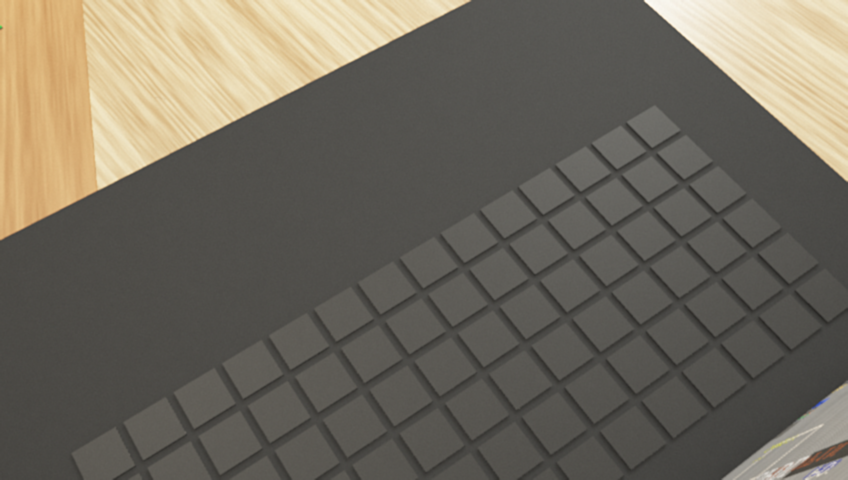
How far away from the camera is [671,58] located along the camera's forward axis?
1.233 ft

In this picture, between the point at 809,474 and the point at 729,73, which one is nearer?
the point at 809,474

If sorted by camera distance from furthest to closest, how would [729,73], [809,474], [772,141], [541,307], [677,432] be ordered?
[729,73]
[772,141]
[541,307]
[677,432]
[809,474]

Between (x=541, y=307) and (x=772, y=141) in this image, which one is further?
(x=772, y=141)

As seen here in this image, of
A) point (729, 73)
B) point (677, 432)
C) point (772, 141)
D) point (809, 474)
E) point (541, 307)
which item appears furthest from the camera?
point (729, 73)

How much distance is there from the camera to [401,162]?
1.143 feet

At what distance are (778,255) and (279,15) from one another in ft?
0.81

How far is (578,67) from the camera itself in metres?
0.37

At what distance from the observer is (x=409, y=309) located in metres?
0.31

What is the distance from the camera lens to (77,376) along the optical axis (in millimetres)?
302

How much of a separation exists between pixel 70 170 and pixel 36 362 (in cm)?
9.3

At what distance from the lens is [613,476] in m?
0.28

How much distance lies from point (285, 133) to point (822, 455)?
0.24 metres

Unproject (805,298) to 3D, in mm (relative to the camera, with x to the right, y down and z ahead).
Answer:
(141, 22, 316)

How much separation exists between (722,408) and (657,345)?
3.1 centimetres

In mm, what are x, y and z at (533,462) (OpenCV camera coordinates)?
(37, 75, 286)

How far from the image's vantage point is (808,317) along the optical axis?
0.31 m

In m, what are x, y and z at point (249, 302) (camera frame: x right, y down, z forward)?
(-0.065, 0.023, 0.317)

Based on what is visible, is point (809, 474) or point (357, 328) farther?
point (357, 328)

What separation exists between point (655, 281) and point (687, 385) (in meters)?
0.04

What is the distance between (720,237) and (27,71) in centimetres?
31.0

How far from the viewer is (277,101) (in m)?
0.36

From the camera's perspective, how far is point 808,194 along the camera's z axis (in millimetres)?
340
